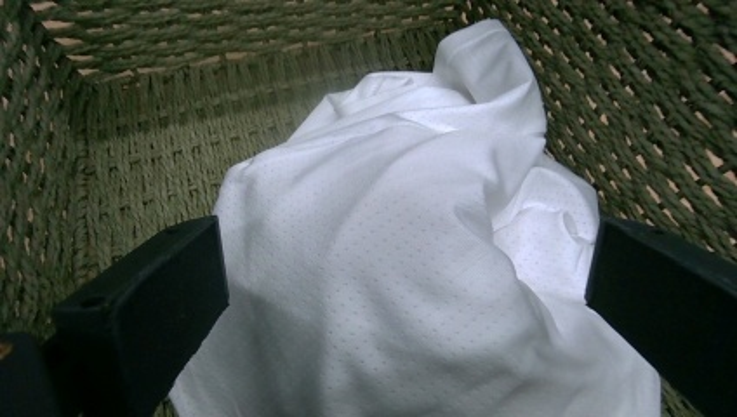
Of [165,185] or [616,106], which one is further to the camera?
[165,185]

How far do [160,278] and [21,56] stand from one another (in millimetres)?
166

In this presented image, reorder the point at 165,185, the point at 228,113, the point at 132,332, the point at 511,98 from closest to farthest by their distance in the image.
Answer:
the point at 132,332 < the point at 511,98 < the point at 165,185 < the point at 228,113

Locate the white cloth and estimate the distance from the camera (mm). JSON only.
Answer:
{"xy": [409, 252], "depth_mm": 94}

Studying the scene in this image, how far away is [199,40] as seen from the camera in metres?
0.22

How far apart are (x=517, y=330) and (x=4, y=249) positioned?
0.17 meters

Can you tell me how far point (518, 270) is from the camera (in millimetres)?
126

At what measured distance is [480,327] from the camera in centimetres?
8.9

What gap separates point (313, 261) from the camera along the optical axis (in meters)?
0.10

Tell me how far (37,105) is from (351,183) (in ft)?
0.52

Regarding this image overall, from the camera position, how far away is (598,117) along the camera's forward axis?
0.573ft

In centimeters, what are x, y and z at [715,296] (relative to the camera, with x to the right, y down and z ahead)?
(5.7, 1.4, 6.2)

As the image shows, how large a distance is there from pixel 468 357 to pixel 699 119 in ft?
0.41

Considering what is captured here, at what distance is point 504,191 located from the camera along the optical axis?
0.399 ft

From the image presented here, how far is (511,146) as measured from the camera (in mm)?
128

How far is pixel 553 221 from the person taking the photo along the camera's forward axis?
13.2 cm

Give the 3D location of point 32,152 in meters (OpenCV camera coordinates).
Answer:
(-0.141, -0.024, 0.156)
